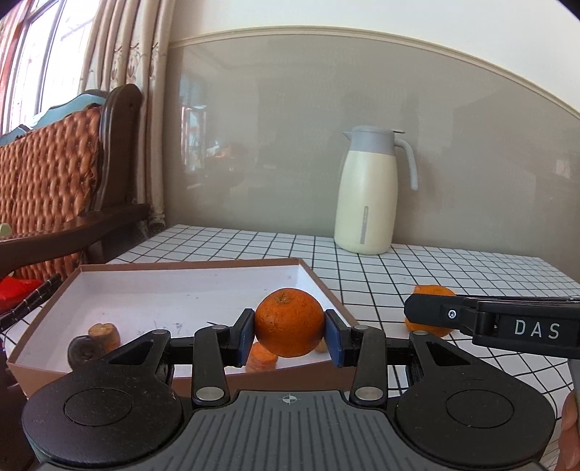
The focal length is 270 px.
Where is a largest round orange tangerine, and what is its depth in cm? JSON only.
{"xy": [289, 319], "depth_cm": 13.1}
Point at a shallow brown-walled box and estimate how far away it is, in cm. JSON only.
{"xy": [182, 298], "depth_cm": 34.0}
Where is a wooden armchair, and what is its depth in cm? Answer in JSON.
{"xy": [67, 170], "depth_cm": 50.6}
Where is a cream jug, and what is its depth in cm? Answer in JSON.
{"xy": [367, 192], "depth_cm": 52.2}
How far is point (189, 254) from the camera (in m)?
0.504
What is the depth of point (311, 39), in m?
0.543
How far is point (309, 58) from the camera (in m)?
0.562
